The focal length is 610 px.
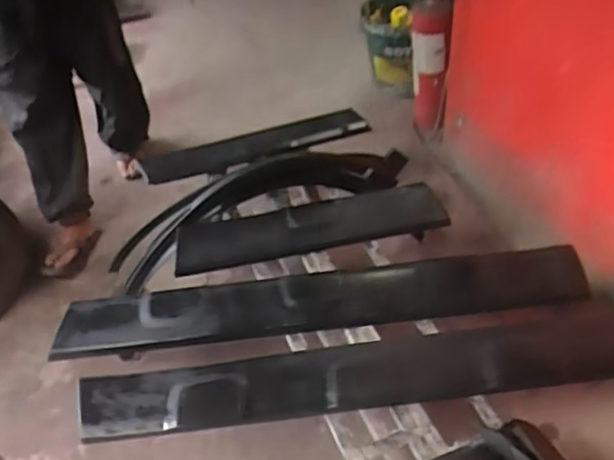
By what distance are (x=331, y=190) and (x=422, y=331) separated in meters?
0.42

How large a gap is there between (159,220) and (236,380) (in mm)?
490

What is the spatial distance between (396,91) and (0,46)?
52.75 inches

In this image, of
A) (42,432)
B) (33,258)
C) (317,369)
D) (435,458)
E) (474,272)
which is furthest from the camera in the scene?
(33,258)

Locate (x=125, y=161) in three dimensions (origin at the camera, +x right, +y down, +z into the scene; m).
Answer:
(-0.604, -0.228, 2.016)

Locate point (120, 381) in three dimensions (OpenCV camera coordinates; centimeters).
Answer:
(-33.0, 26.7, 107.2)

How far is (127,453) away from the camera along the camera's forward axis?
1334mm

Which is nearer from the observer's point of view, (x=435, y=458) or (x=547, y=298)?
(x=435, y=458)

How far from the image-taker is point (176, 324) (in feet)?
3.77

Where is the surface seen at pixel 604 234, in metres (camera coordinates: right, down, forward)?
(0.772, 0.011, 1.571)

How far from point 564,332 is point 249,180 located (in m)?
0.72

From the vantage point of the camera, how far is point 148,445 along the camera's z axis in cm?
131.6

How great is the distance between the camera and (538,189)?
5.631 feet

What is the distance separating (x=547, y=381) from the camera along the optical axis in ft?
3.44

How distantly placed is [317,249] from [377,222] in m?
0.14

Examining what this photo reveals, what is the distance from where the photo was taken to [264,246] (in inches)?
50.53

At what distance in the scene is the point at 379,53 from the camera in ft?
7.14

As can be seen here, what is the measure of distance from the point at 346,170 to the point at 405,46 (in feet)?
2.90

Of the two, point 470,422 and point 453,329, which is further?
point 453,329

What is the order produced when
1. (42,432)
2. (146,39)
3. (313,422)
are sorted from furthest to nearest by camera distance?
(146,39) > (42,432) > (313,422)

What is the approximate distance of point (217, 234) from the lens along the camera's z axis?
129.5 centimetres

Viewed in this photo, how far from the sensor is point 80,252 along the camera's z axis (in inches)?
69.44

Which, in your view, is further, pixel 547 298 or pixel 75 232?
pixel 75 232
